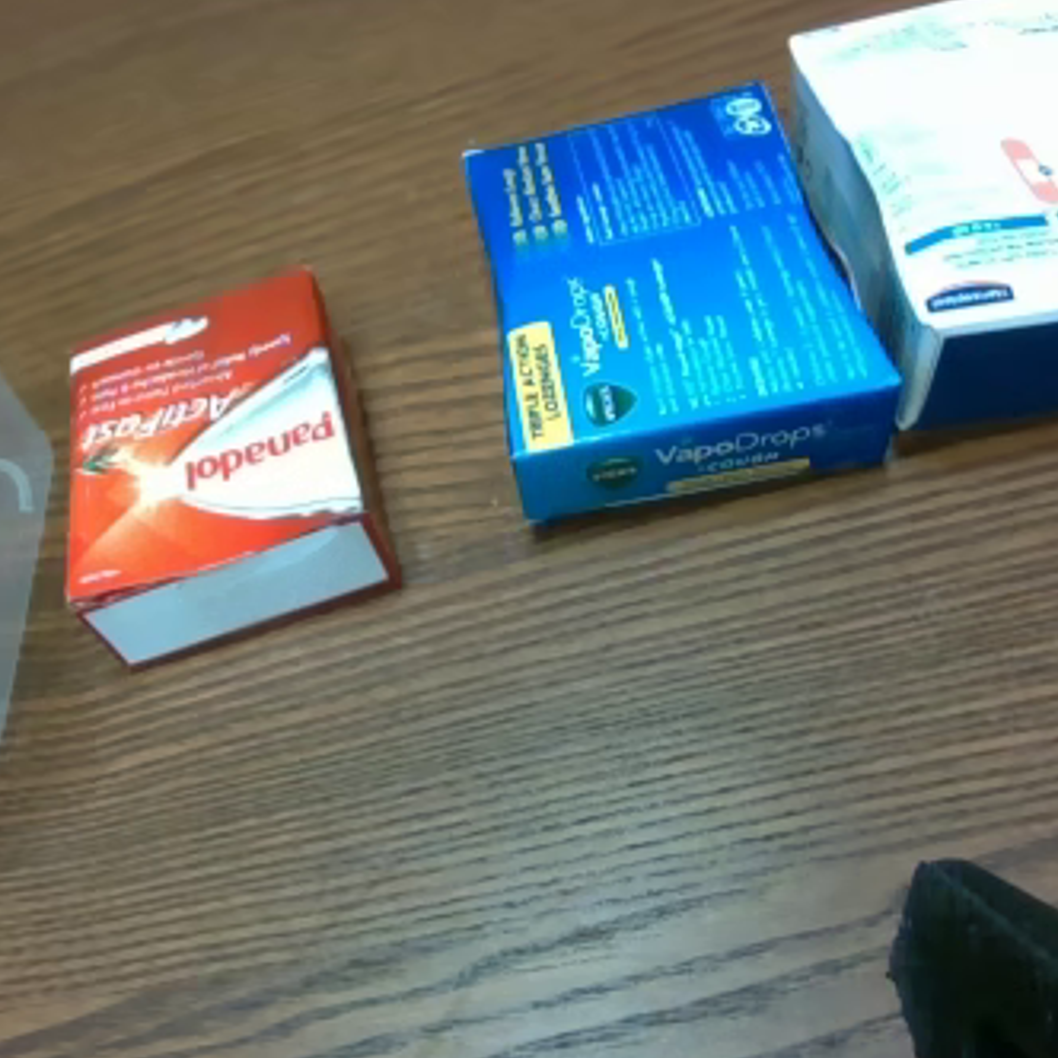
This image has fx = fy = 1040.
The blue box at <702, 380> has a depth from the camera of 0.218 m.
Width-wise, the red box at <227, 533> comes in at 0.070 m.
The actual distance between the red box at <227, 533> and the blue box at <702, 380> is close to 0.107 m.
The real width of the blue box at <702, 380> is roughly 0.072 m.
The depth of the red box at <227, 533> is 0.229 m.
